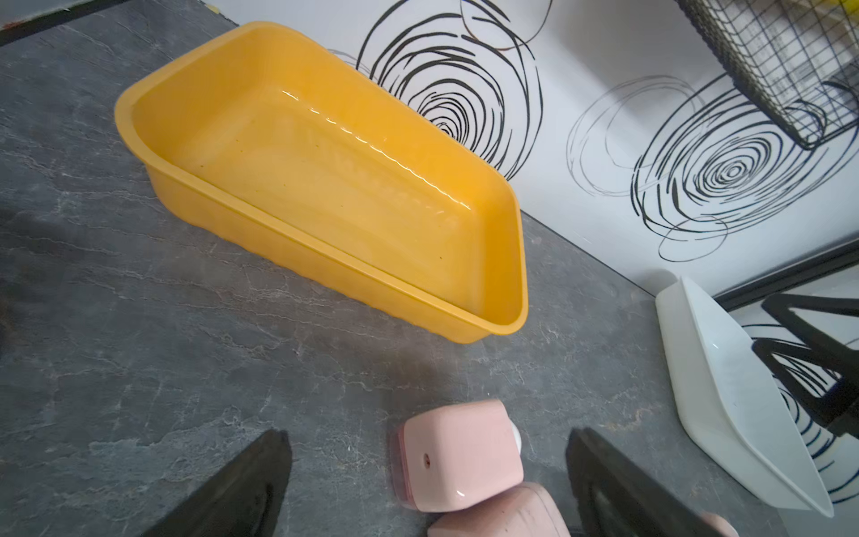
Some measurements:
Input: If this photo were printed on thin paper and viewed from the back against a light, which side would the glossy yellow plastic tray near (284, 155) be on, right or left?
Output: Right
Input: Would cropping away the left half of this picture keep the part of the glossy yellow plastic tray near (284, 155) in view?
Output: No
